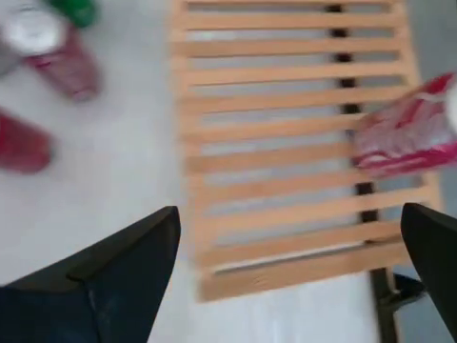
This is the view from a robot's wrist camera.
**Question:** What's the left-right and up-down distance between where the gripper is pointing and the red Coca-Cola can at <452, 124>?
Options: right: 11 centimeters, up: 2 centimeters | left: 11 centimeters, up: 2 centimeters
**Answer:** right: 11 centimeters, up: 2 centimeters

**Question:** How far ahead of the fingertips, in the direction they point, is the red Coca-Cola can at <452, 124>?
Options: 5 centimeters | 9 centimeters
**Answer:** 9 centimeters

